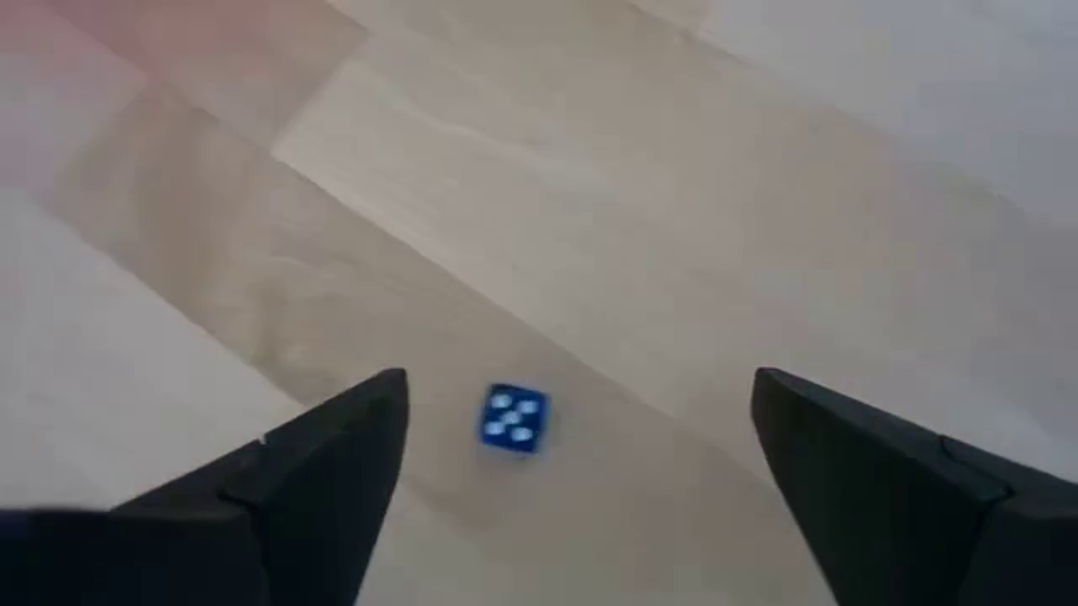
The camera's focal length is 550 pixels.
- Give your best guess for how wide the small blue die at [514, 418] is. Report lengths in m. Format: JSON
- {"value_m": 0.015}
- What's the distance from my viewpoint to the small blue die at [514, 418] (m)? Format: JSON
- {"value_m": 0.127}
